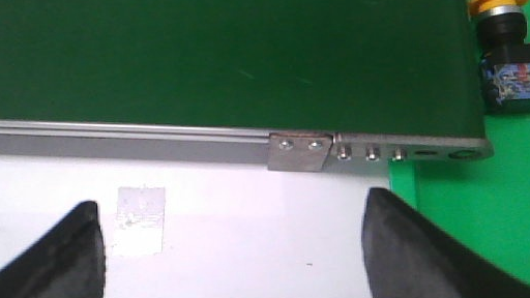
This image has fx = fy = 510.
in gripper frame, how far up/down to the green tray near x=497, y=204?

down 10.3 centimeters

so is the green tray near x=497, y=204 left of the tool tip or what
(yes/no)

no

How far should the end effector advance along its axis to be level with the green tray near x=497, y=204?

approx. 17.5 centimeters

